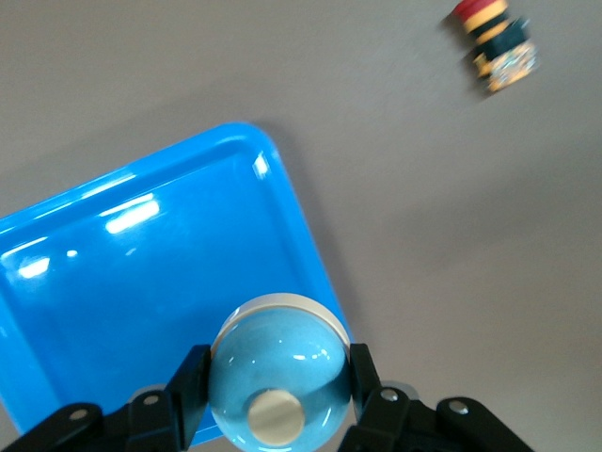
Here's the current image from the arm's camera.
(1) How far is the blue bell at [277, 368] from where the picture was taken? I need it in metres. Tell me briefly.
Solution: The range from the camera to the blue bell at [277, 368] is 0.127 m.
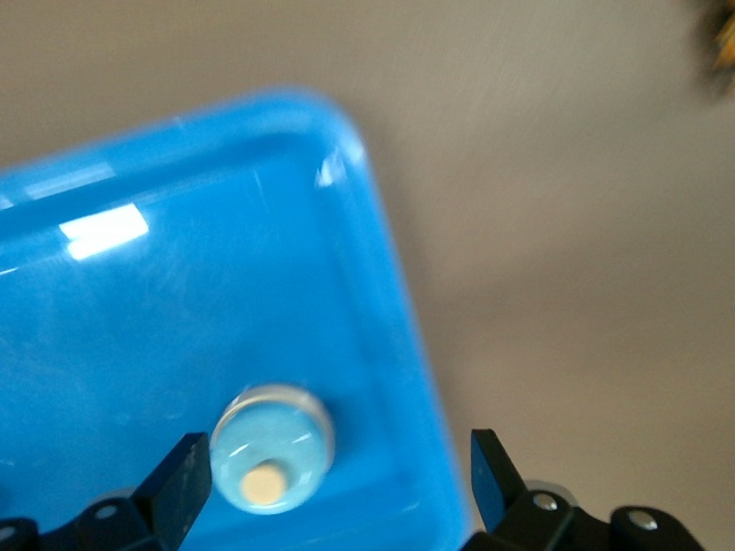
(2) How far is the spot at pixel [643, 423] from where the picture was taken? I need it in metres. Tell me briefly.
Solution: The range from the camera to the spot at pixel [643, 423] is 0.268 m.
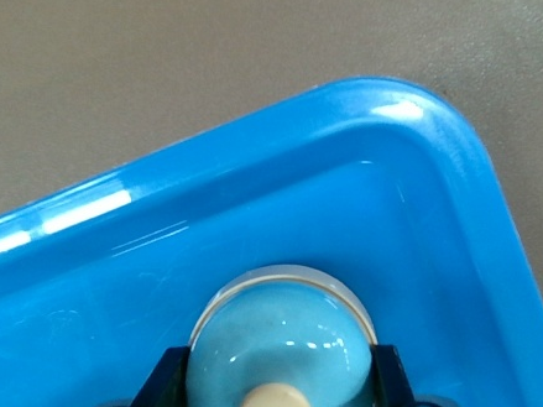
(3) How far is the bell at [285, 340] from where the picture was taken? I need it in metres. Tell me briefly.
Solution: The range from the camera to the bell at [285, 340] is 0.134 m.
